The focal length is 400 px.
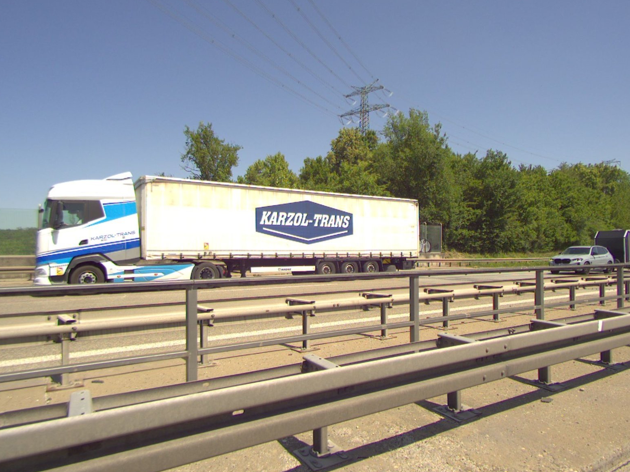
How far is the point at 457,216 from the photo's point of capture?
140ft

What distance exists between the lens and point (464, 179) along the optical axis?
45.1m

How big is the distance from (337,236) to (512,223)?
35409 mm

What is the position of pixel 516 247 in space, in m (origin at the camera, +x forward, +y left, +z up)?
(48.45, -23.78, -1.36)

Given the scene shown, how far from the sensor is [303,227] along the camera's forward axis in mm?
17354

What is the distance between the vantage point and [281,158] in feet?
175

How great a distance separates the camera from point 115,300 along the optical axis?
10.1 m

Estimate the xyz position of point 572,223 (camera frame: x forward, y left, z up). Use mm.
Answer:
(60394, -37600, 1831)

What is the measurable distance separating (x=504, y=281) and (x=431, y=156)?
29.5 m

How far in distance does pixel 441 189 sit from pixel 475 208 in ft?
29.8

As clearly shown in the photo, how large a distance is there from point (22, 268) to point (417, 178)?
1385 inches

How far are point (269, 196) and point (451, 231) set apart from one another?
29.9 meters

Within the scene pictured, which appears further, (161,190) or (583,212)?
(583,212)

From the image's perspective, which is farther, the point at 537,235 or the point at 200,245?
the point at 537,235

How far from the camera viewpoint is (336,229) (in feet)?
60.0

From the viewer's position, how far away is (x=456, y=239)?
44307 mm

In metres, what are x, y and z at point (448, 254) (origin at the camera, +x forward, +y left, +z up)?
(40.34, -13.17, -1.73)

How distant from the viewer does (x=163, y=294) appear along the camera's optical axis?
36.9 ft

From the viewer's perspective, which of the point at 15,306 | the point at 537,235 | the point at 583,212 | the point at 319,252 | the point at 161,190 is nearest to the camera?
the point at 15,306

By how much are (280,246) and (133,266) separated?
579cm

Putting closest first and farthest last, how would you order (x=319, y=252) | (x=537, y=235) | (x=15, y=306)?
1. (x=15, y=306)
2. (x=319, y=252)
3. (x=537, y=235)

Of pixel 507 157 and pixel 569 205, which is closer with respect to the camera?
pixel 507 157

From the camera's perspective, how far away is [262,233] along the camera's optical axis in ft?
53.3
